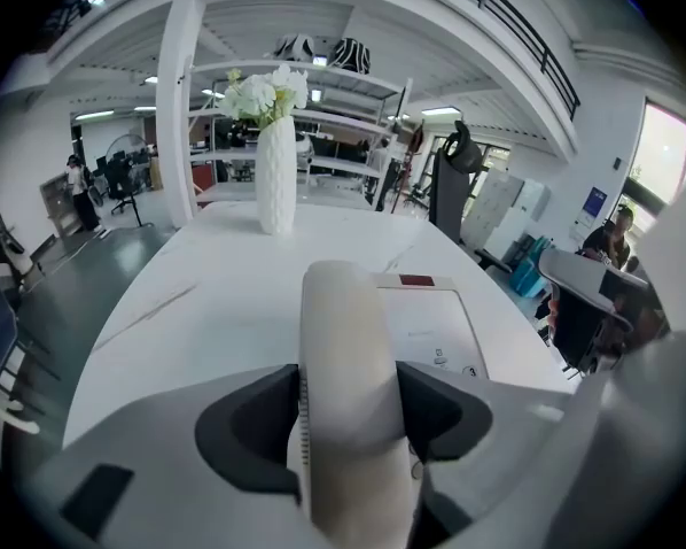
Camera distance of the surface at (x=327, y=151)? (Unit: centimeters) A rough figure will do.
196 cm.
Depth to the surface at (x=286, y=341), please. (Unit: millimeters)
167 mm.
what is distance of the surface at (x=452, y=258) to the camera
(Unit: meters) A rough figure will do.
0.38 m.
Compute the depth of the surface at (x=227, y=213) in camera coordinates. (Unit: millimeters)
354 mm.
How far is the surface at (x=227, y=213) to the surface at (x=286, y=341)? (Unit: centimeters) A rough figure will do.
36 cm.
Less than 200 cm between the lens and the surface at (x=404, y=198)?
Nope.
